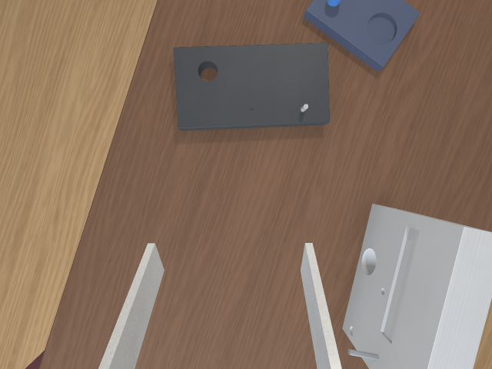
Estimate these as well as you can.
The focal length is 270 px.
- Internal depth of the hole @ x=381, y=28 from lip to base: 6 mm
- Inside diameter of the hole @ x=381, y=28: 45 mm
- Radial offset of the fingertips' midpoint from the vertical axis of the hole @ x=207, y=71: 180 mm
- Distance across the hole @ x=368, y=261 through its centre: 39 mm
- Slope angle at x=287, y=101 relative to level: 0°
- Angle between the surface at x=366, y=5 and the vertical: 90°
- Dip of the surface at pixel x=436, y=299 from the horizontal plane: 90°
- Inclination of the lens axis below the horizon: 86°
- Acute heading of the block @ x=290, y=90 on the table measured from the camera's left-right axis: 3°
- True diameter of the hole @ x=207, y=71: 28 mm
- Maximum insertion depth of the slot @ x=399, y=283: 4 mm
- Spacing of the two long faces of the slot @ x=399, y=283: 24 mm
